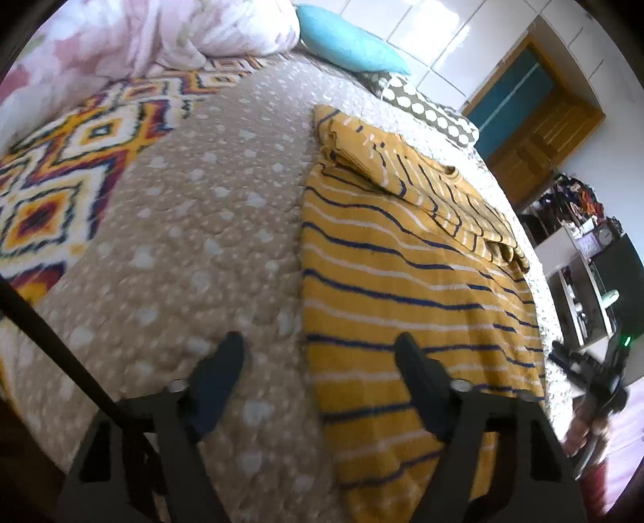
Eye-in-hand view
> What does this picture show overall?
A yellow striped garment lies partly folded on a bed, with black gripper jaws in the foreground.
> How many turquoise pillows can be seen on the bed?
There is one turquoise pillow.
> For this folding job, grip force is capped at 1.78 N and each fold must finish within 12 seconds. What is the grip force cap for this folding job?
1.78 N
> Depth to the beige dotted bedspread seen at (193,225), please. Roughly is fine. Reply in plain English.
From where the picture was taken, the beige dotted bedspread seen at (193,225) is about 15 cm away.
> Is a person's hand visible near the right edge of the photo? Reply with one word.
Yes
